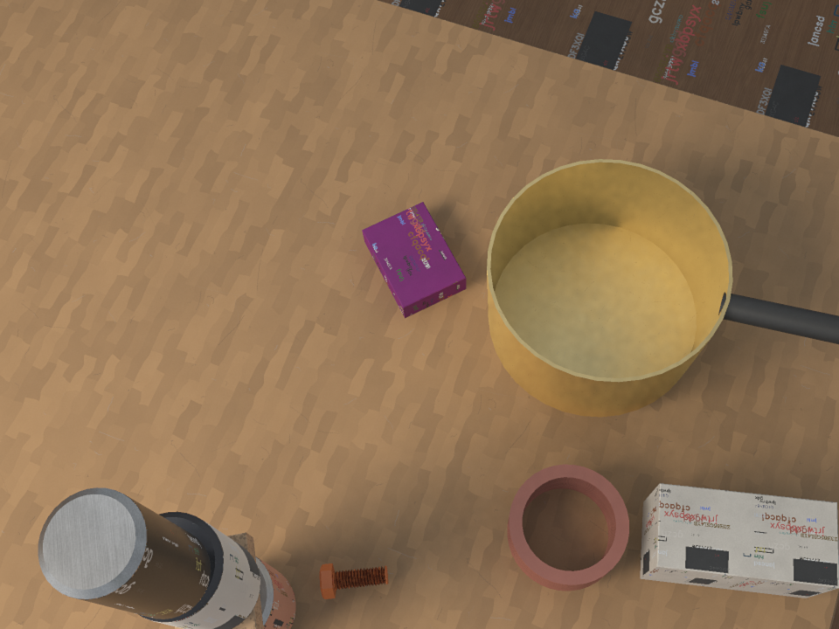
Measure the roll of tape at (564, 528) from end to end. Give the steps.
True size ≈ 10.2 cm
Opposite edges: (523, 570), (610, 483)
Apparent size = √((610 − 523)² + (570 − 483)²) = 123 px
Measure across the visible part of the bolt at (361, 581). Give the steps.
True size ≈ 5.6 cm
Opposite edges: (320, 581), (387, 581)
Apparent size = 387 − 320 = 67 px
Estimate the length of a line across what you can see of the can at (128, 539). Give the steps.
True size ≈ 5.5 cm
Opposite edges: (112, 607), (138, 502)
Apparent size = √((138 − 112)² + (607 − 502)²) = 108 px
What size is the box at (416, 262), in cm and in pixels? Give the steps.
True size ≈ 9.3 cm
Opposite edges: (392, 216), (437, 302)
Apparent size = √((437 − 392)² + (302 − 216)²) = 97 px
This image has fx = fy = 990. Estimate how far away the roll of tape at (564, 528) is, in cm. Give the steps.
Depth = focal length × true size / apparent size = 990 × 10.2 / 123 = 82.1 cm
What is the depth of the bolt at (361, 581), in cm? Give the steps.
Depth = focal length × true size / apparent size = 990 × 5.6 / 67 = 82.7 cm
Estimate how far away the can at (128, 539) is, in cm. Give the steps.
Depth = focal length × true size / apparent size = 990 × 5.5 / 108 = 50.4 cm
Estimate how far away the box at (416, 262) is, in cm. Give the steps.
Depth = focal length × true size / apparent size = 990 × 9.3 / 97 = 94.9 cm
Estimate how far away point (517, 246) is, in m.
0.933
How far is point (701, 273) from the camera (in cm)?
88.3
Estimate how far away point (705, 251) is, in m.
0.859
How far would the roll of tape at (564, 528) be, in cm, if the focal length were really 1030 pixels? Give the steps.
Depth = focal length × true size / apparent size = 1030 × 10.2 / 123 = 85.4 cm
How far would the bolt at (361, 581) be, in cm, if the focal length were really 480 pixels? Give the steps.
Depth = focal length × true size / apparent size = 480 × 5.6 / 67 = 40.1 cm
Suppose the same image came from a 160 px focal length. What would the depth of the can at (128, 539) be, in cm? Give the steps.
Depth = focal length × true size / apparent size = 160 × 5.5 / 108 = 8.1 cm
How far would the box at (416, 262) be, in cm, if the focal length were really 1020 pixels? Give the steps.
Depth = focal length × true size / apparent size = 1020 × 9.3 / 97 = 97.8 cm
